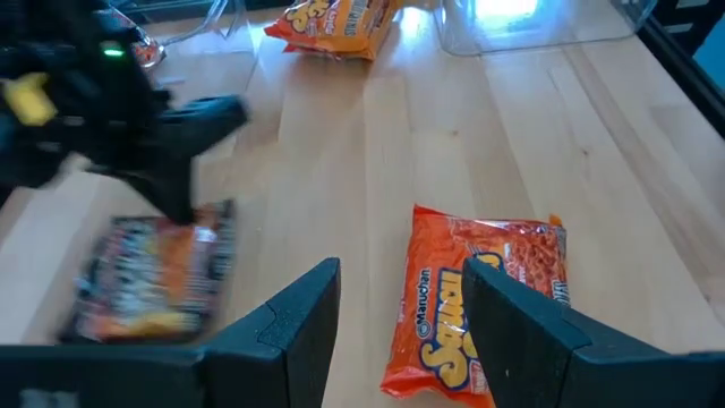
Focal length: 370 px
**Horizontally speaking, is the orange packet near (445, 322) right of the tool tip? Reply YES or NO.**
YES

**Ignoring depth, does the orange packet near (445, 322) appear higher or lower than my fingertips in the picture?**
lower

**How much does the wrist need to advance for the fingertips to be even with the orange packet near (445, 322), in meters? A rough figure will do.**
0.10 m

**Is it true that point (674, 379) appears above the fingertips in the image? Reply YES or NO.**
NO

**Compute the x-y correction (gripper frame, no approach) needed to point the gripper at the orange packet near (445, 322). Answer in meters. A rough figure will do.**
right: 0.04 m, down: 0.09 m

